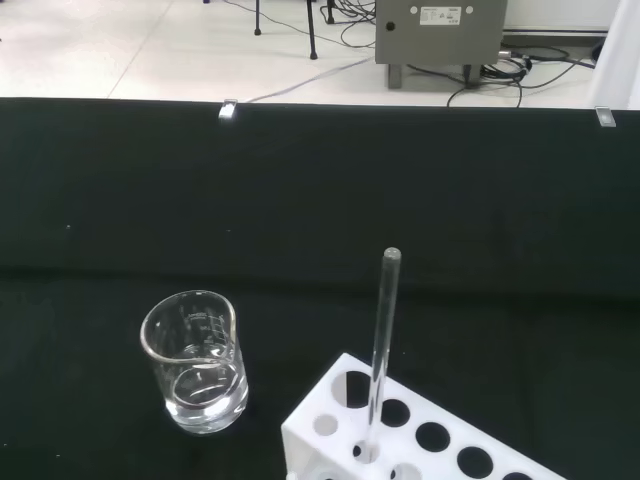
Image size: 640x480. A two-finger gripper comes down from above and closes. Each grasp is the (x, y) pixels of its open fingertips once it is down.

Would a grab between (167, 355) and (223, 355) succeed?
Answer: No

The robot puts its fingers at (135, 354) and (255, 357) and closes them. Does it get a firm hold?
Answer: Yes

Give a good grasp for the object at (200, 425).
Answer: [[134, 368], [252, 331]]

